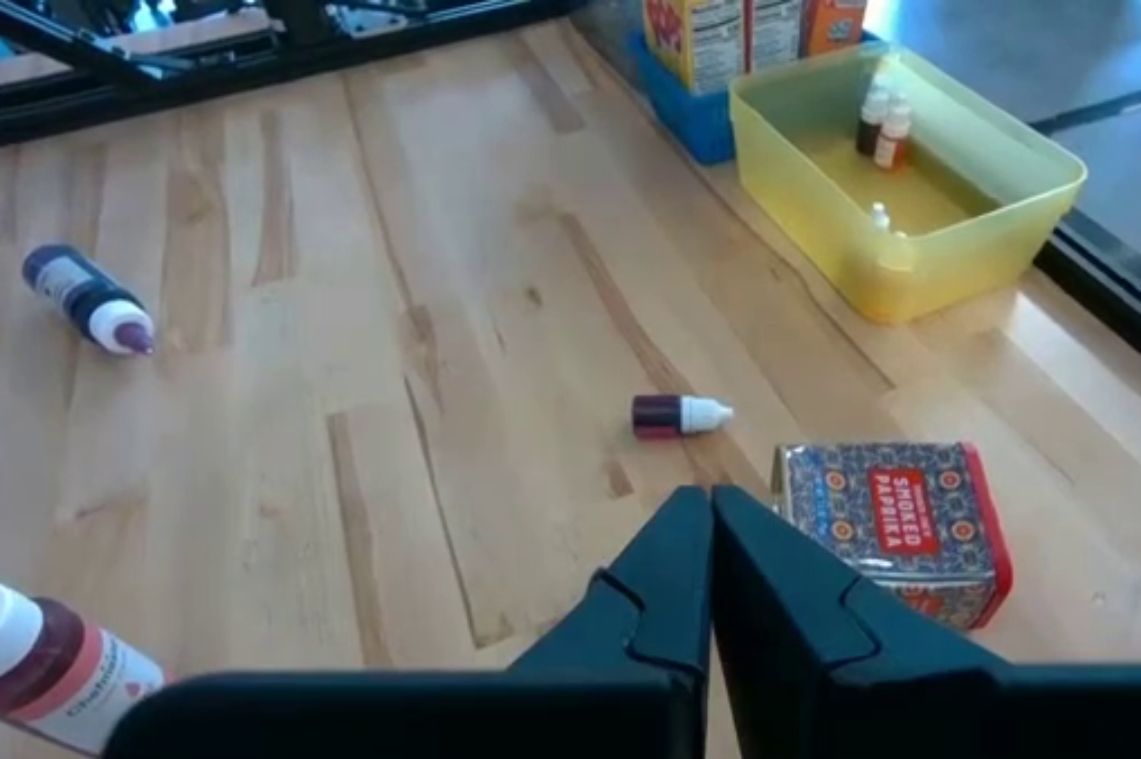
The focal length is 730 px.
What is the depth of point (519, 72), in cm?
61.5
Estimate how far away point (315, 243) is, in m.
0.479
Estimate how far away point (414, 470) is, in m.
0.357
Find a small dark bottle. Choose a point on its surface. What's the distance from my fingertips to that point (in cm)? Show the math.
Where the fingertips would meet: pixel (721, 530), depth ~ 10.9 cm
Small dark bottle: pixel (99, 306), depth ~ 39.8 cm
Ahead = object depth - fingertip depth = 39.8 - 10.9 = 28.9 cm
Right of the fingertips ~ -31.3 cm
Down from the fingertips ~ -7.3 cm
Straight-line distance = sqrt(ahead**2 + right**2 + down**2) = sqrt(28.9**2 + (-31.3)**2 + (-7.3)**2) = 43.2 cm
